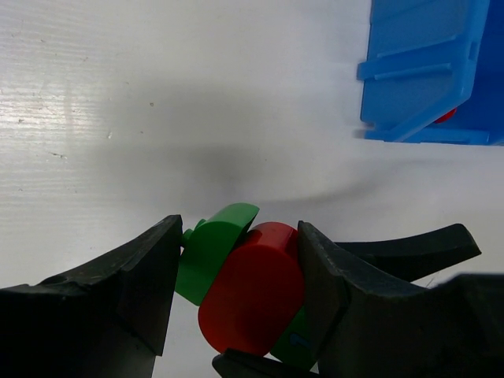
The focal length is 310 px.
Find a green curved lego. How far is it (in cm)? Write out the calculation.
Pixel: (207, 244)
Endpoints: (177, 292), (234, 204)
Apparent span = √((234 − 177)² + (292 − 204)²) = 105 px
Real span ≈ 4.9 cm
Distance = focal length × real span ÷ apparent span = 310 × 4.9 ÷ 105 = 14.5 cm
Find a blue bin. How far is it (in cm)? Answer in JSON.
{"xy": [435, 62], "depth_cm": 22.8}
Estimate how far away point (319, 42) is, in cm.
28.4
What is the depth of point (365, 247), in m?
0.186
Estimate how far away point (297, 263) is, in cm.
12.8
